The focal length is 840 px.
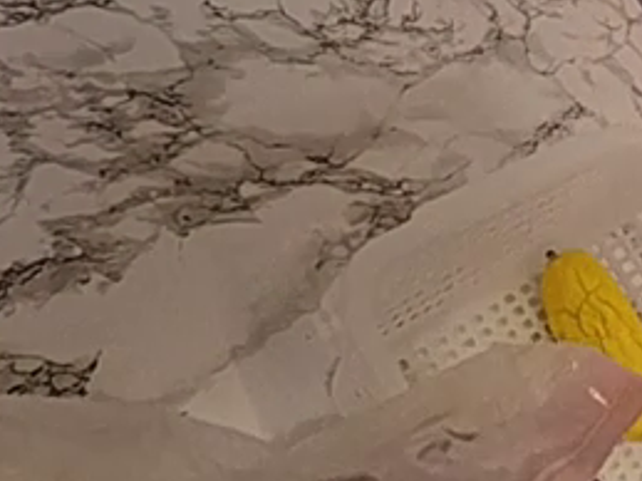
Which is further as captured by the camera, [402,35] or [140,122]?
[402,35]

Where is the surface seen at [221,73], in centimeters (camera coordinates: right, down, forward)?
(-5.9, -9.9, 48.9)

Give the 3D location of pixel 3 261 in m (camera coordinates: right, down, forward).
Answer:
(-0.151, 0.012, 0.380)

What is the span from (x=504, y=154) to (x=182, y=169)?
0.234 meters

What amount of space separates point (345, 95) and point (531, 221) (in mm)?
150

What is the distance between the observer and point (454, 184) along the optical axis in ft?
1.739

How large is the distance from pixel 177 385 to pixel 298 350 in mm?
69

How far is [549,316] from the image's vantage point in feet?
1.615

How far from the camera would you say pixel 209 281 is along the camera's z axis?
0.425 metres

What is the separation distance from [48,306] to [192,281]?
0.076 metres

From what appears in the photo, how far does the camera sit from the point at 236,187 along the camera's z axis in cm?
45.7

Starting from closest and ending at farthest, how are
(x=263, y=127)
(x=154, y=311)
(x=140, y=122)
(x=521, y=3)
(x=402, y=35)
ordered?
1. (x=154, y=311)
2. (x=140, y=122)
3. (x=263, y=127)
4. (x=402, y=35)
5. (x=521, y=3)

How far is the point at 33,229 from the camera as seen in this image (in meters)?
0.394

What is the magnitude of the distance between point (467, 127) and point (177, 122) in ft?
0.675

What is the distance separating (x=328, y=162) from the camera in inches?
19.39

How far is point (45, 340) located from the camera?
374mm

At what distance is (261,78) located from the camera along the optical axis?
1.638ft

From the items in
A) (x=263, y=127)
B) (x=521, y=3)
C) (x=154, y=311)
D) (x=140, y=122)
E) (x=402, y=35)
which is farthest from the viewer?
(x=521, y=3)

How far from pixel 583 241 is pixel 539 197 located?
0.099m

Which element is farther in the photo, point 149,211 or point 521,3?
point 521,3

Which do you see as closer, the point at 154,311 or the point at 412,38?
the point at 154,311

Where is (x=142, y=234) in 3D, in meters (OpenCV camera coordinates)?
(-0.091, -0.003, 0.420)

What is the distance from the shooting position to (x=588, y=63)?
663 mm
